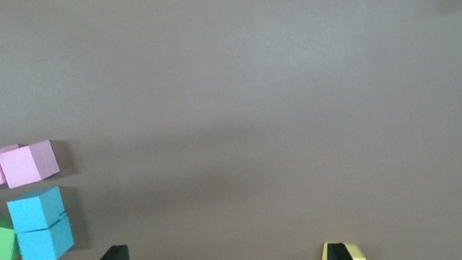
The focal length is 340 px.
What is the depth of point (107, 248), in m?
0.655
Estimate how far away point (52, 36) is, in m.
0.599
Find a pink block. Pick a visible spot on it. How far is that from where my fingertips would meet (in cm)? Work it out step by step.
Where the fingertips would meet: at (229, 250), depth: about 16.4 cm
Pink block: at (26, 164), depth: about 56.8 cm
Forward = object depth - fingertip depth = 56.8 - 16.4 = 40.4 cm
Right of the fingertips: about -37.3 cm
Down from the fingertips: about 0.4 cm
Distance = sqrt(forward^2 + right^2 + down^2) = sqrt(40.4^2 + (-37.3)^2 + 0.4^2) = 55.0 cm
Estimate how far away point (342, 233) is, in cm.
64.8
